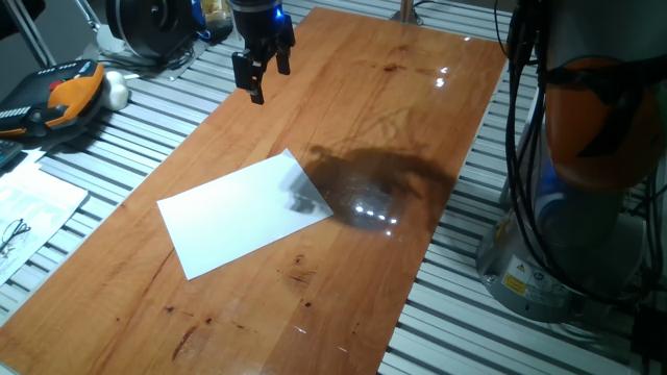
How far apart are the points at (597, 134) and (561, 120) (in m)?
0.04
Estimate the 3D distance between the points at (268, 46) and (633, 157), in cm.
52.5
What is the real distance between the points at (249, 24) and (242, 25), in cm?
1.5
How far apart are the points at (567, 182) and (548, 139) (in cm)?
5.3
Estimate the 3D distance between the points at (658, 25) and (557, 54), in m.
0.09
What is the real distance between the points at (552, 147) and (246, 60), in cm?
44.8
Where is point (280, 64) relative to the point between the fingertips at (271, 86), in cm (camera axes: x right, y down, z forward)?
1.5, -4.3, 1.2
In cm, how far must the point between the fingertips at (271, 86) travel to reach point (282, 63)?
4.9
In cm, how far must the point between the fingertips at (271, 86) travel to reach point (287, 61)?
5.2
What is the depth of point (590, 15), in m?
0.46
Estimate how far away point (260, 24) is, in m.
0.71
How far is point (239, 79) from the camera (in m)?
0.76
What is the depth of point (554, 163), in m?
0.53
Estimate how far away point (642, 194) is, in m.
0.51
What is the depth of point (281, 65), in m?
0.85
